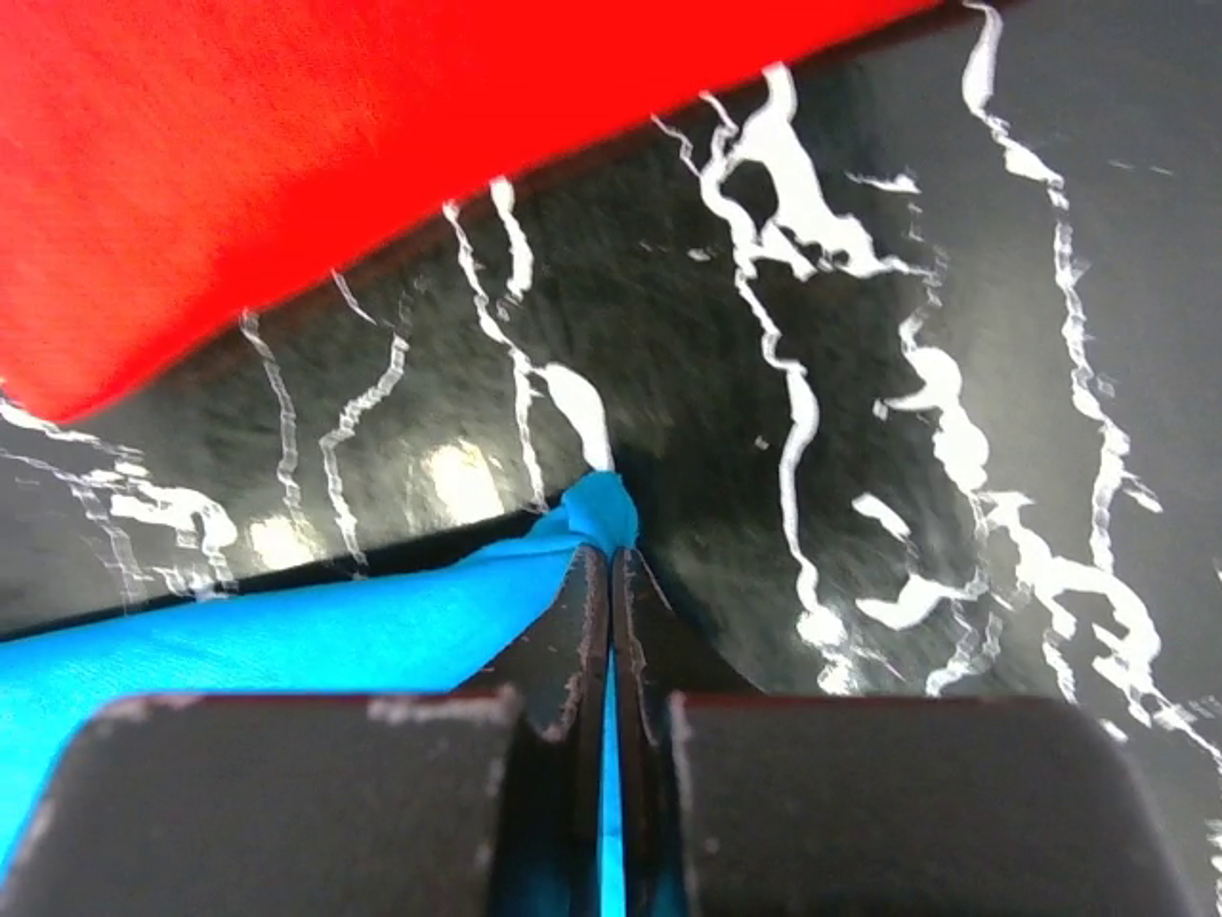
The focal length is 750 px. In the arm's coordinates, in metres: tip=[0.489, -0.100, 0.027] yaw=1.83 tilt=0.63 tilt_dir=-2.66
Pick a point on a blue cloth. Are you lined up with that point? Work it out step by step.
Blue cloth: pixel (417, 631)
Where the gripper would land if lowered vertically: (611, 559)
Gap right in the picture ≈ -0.044 m
Gap up in the picture ≈ -0.019 m
Picture right, in the arm's axes = (cos(yaw), sin(yaw)) = (cos(1.83), sin(1.83)) = (-0.256, 0.967)
Picture up, in the arm's axes = (-sin(yaw), cos(yaw)) = (-0.967, -0.256)
Move = gap right · picture right + gap up · picture up = -0.044 · (-0.256, 0.967) + (-0.019) · (-0.967, -0.256) = (0.030, -0.038) m
Target = tip + move = (0.489, -0.100) + (0.030, -0.038) = (0.519, -0.138) m
Distance to move = √(0.030² + (-0.038)²) = 0.048 m
Lined up (within 0.02 m)? 0.048 ≥ 0.02, so no
